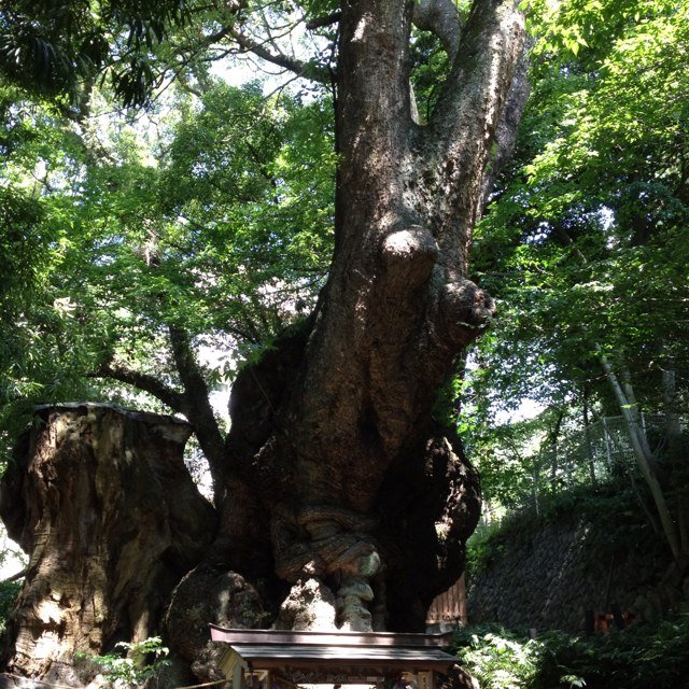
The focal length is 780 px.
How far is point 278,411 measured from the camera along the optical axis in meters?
8.14

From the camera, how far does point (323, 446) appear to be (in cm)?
755

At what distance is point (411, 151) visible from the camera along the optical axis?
7891 mm

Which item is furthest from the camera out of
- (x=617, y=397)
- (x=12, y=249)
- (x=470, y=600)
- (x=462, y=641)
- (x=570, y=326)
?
(x=470, y=600)

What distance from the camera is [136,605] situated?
838cm

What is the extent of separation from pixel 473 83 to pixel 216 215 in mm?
4567

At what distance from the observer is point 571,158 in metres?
8.77

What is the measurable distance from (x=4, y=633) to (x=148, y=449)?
239 cm

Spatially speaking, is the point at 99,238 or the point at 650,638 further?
the point at 99,238

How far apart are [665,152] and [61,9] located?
27.5 feet

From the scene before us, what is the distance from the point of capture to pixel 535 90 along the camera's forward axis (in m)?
12.5

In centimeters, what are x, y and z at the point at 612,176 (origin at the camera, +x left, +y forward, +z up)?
(-339, 989, 214)

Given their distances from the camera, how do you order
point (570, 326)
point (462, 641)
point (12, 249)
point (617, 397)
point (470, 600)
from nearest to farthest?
point (12, 249) → point (570, 326) → point (462, 641) → point (617, 397) → point (470, 600)

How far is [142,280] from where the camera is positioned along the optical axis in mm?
9812

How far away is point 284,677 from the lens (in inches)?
196

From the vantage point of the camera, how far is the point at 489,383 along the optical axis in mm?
10250

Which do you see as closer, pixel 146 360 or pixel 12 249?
pixel 12 249

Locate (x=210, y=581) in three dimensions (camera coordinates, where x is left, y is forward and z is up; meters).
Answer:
(1.39, 8.06, -2.45)

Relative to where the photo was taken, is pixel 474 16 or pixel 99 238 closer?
pixel 474 16

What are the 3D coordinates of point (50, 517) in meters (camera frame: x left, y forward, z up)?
(3.10, 8.21, -1.82)

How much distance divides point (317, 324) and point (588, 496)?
7946 mm

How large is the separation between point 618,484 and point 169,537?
26.7 feet

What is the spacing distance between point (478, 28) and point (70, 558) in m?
7.13
